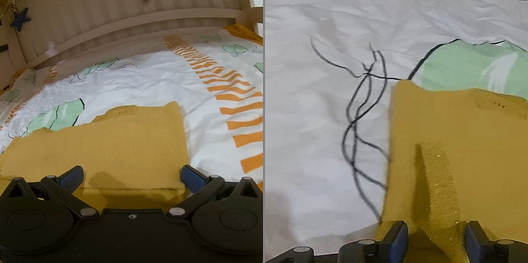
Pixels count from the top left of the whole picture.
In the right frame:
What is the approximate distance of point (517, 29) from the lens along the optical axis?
1.247 ft

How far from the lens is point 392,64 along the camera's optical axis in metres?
0.274

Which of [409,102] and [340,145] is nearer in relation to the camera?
[340,145]

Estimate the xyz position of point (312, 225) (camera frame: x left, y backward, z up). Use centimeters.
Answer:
(4.5, -14.6, -4.8)

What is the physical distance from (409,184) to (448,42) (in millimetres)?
190

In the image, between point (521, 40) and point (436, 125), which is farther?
point (521, 40)

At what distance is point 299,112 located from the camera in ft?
0.680

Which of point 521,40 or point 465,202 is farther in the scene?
point 521,40

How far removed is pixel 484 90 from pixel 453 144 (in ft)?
0.286

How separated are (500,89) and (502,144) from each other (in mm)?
84

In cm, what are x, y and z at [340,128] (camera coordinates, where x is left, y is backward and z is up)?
(3.9, -20.2, 0.2)

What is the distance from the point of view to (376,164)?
0.181 metres

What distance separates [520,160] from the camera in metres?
0.195

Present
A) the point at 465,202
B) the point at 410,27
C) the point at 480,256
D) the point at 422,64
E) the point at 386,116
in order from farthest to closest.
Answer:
the point at 410,27, the point at 422,64, the point at 386,116, the point at 465,202, the point at 480,256

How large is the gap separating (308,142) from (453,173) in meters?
0.095

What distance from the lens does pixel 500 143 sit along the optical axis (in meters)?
0.206

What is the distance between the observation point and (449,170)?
7.09 inches

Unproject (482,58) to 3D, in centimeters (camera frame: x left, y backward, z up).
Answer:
(-8.6, -28.7, 7.6)

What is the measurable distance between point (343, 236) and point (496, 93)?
188 millimetres

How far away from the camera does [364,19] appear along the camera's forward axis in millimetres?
334

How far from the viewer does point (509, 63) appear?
28.8cm

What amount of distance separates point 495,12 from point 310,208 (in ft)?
1.312

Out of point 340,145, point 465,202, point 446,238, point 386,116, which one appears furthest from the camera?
point 386,116
